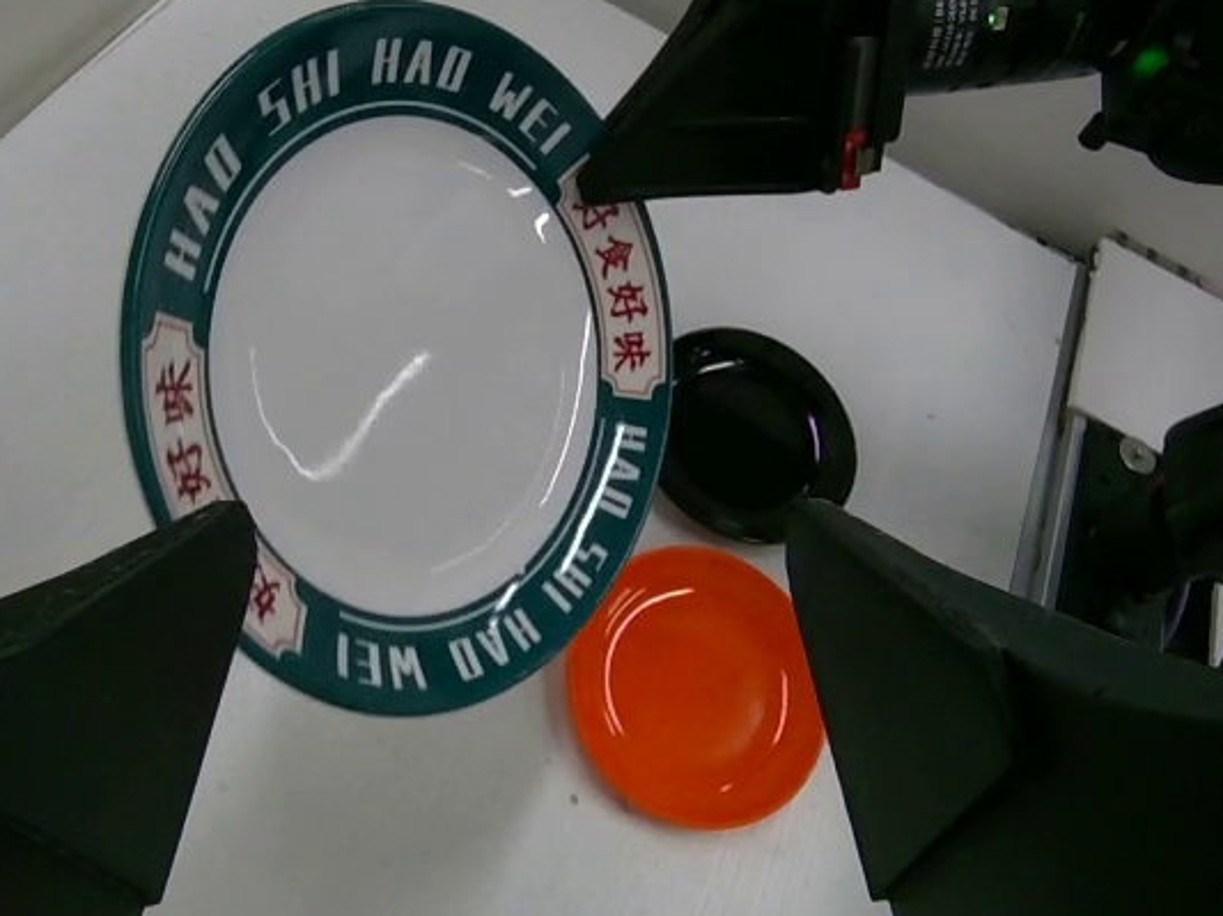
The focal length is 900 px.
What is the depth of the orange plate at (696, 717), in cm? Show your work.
Physical span ≈ 14.7 cm
Edges: (655, 553), (724, 827)
Span in the image = sqrt((724 - 655)^2 + (827 - 553)^2) = 283 px
Distance = focal length * physical span / span in the image = 900 * 14.7 / 283 = 46.7 cm
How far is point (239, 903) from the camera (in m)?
0.41
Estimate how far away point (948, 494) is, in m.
0.60
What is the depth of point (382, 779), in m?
0.44
